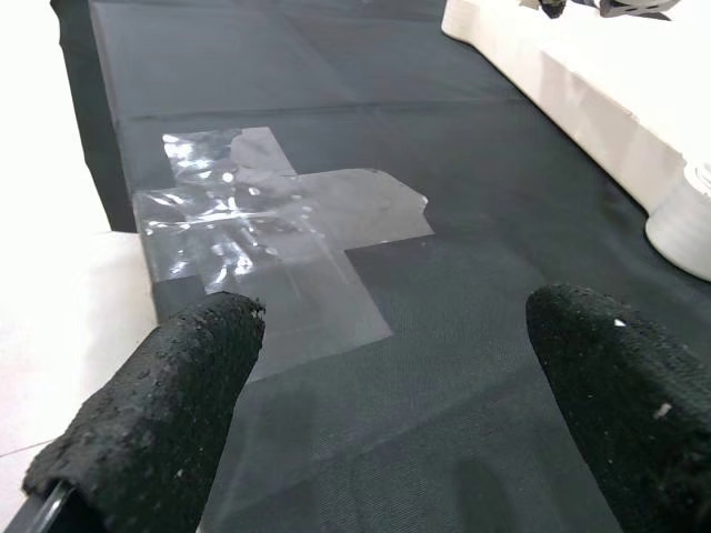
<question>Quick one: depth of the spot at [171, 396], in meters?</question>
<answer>The camera is 0.063 meters from the spot at [171, 396].</answer>
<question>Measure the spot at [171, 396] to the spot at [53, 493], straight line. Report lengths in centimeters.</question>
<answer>Estimated: 1.7 centimeters.</answer>
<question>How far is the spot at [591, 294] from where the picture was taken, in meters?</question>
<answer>Approximately 0.085 meters.</answer>
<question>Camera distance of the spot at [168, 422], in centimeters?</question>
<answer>The depth is 6.2 centimeters.</answer>
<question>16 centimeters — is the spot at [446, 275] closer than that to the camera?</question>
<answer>No</answer>
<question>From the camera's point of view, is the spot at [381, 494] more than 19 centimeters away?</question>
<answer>No</answer>
